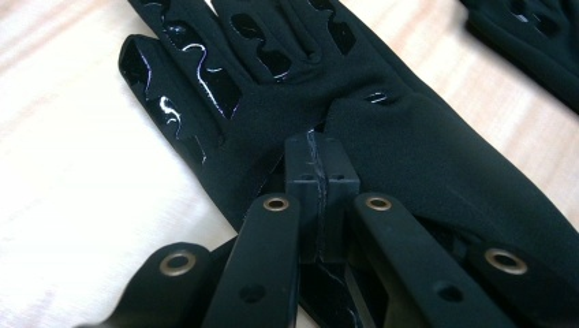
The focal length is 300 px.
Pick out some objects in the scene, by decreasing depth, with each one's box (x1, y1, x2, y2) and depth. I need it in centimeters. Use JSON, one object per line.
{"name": "black glove", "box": [462, 0, 579, 113], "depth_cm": 16.1}
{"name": "black glove", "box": [120, 0, 579, 286], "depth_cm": 12.1}

